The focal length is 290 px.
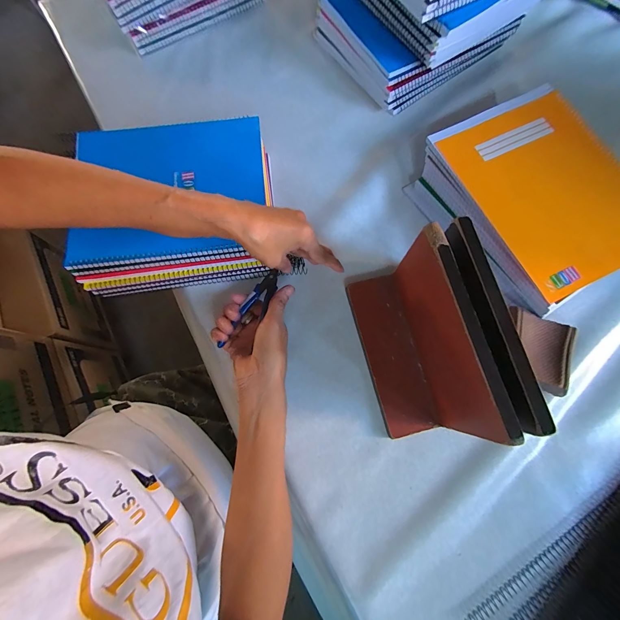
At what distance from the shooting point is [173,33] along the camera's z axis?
0.520 metres

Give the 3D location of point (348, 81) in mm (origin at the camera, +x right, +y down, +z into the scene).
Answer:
(67, -399, 505)

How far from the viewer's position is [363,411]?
0.365 m

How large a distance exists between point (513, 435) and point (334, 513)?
0.217 meters

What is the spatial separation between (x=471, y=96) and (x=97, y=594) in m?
0.736

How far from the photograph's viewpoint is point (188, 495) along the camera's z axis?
0.354 metres

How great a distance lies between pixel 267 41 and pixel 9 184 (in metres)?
0.528

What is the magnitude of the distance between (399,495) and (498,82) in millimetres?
655

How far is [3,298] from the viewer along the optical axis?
89.5cm

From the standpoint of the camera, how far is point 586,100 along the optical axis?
489 millimetres

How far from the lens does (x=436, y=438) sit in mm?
355

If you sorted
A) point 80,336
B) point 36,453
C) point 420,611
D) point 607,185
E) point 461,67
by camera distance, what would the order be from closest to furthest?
point 36,453, point 420,611, point 607,185, point 461,67, point 80,336

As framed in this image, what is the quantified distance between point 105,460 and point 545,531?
46.6 centimetres

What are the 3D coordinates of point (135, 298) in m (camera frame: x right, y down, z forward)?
(-0.850, -0.058, 1.410)

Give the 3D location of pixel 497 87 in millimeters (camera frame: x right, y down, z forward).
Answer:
(316, -374, 487)

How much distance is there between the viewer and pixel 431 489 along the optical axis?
0.339m

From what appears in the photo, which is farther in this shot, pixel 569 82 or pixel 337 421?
pixel 569 82

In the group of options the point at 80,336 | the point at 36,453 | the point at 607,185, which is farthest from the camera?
the point at 80,336

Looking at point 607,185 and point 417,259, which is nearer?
point 417,259

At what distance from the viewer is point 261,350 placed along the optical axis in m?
0.320

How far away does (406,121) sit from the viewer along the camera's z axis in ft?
1.570

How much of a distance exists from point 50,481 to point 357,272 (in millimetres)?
375

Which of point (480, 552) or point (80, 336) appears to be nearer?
point (480, 552)
